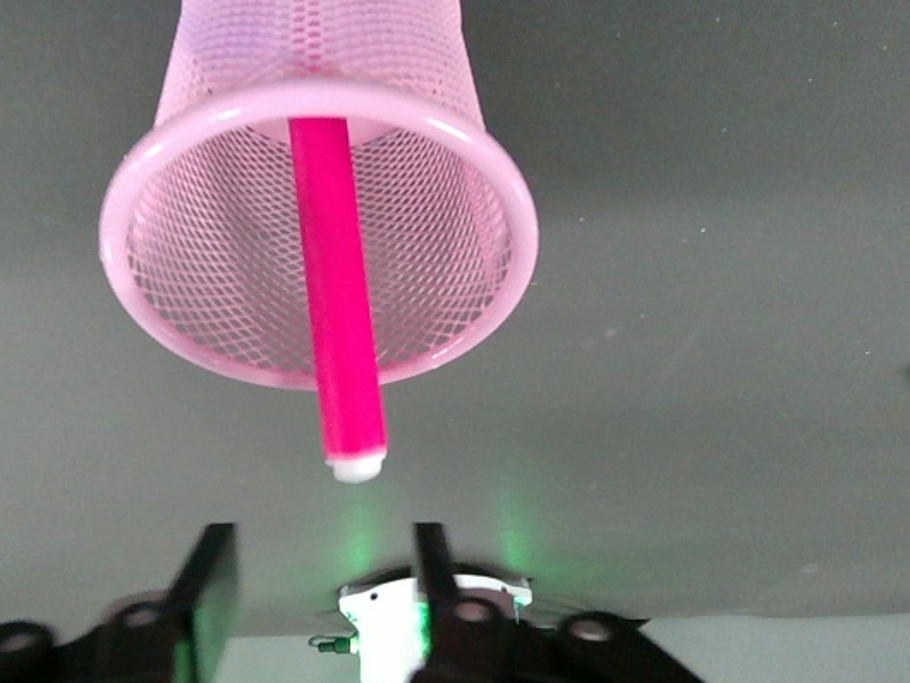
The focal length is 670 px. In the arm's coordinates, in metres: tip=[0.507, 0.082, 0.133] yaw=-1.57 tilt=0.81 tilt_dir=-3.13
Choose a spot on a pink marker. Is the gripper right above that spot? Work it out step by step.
Pink marker: at (335, 314)
Where the gripper would land: (328, 206)
Offset right in the picture ≈ 0.005 m
Offset up in the picture ≈ 0.052 m (measured parallel to the ground, though from here the point appears below the landing spot)
Picture right, in the arm's axes = (cos(yaw), sin(yaw)) = (cos(-1.57), sin(-1.57)) = (0.001, -1.000)
Picture up, in the arm's axes = (-sin(yaw), cos(yaw)) = (1.000, 0.001)
Move = offset right × picture right + offset up × picture up = 0.005 × (0.001, -1.000) + 0.052 × (1.000, 0.001) = (0.052, -0.005) m
Target = tip + move = (0.507, 0.082) + (0.052, -0.005) = (0.559, 0.077) m
Distance to move = √(0.052² + (-0.005)²) = 0.052 m
Lined up (within 0.02 m)? 0.052 ≥ 0.02, so no
